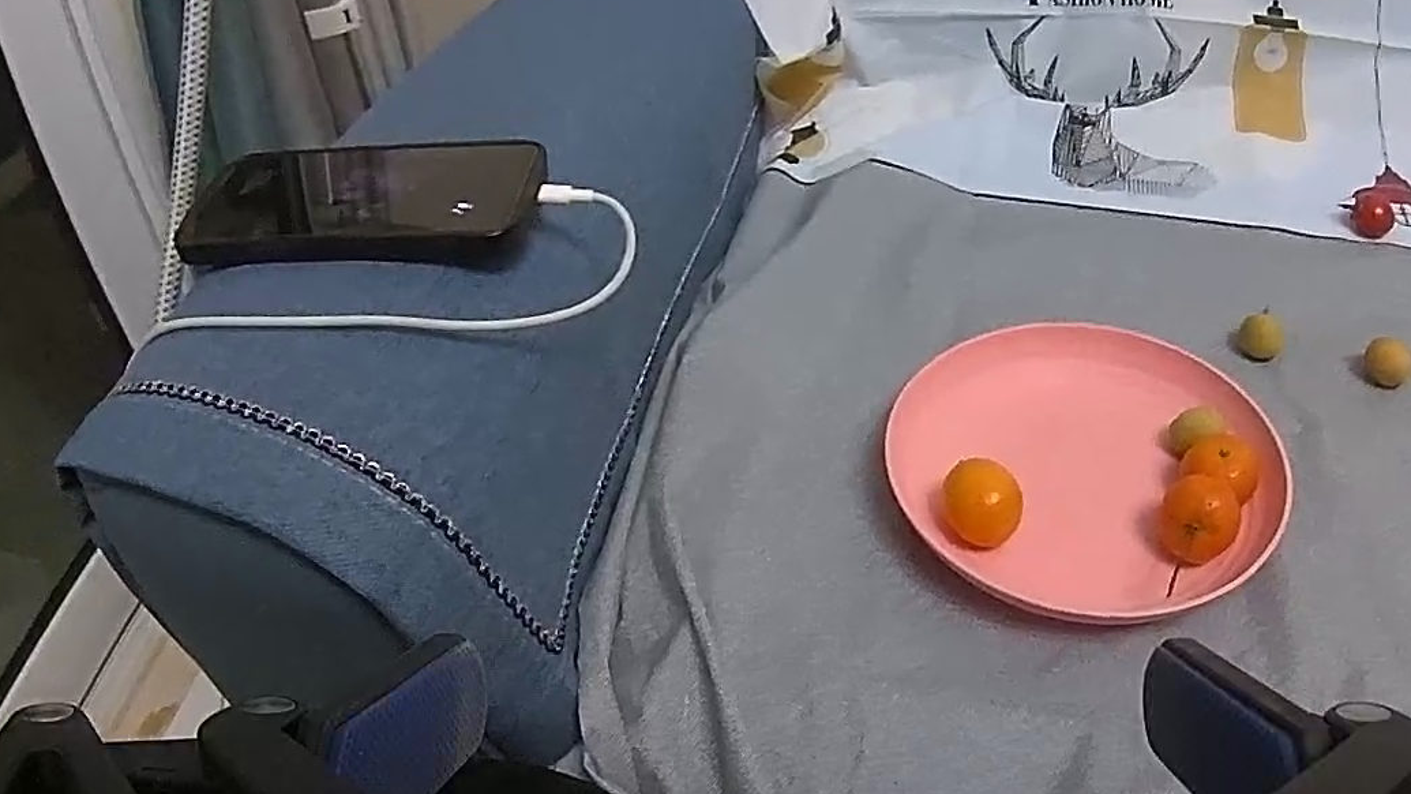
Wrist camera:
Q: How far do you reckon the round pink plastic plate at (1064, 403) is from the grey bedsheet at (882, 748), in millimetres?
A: About 220 mm
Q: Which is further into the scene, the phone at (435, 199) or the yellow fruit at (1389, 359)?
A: The yellow fruit
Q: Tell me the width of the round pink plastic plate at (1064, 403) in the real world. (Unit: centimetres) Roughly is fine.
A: About 20 cm
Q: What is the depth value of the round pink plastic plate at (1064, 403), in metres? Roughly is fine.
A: About 0.53 m
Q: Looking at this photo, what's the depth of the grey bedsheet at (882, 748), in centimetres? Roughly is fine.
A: About 39 cm
